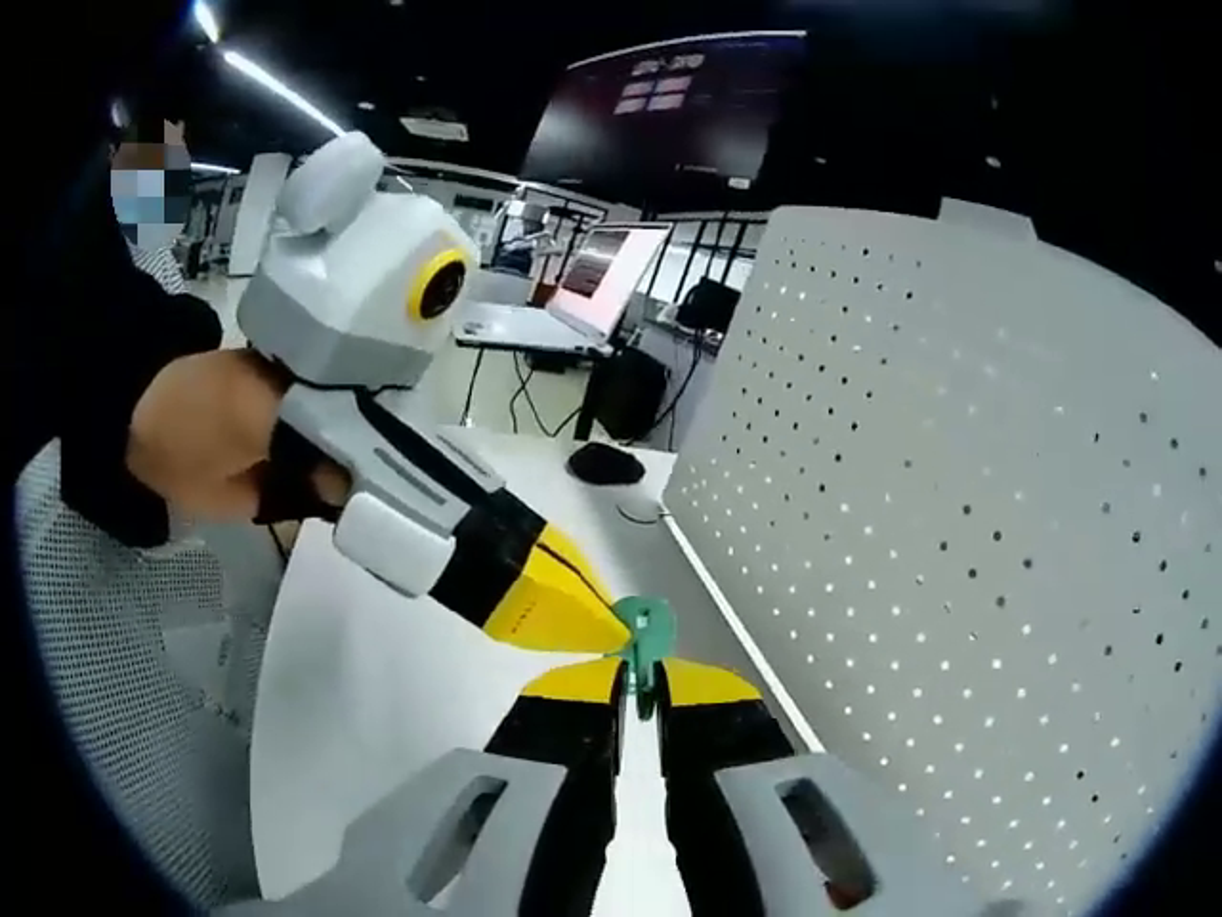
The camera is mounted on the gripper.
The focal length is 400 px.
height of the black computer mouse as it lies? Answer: It's 18mm tall.
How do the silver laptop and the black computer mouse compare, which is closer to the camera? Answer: Pretty sure it's the black computer mouse.
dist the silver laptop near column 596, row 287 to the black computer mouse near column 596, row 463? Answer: Looks like 397mm.
